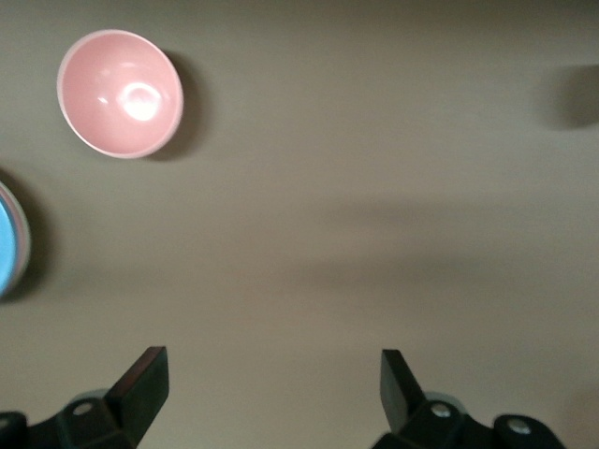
Q: How broad is the pink bowl? (in mm)
A: My estimate is 140mm.
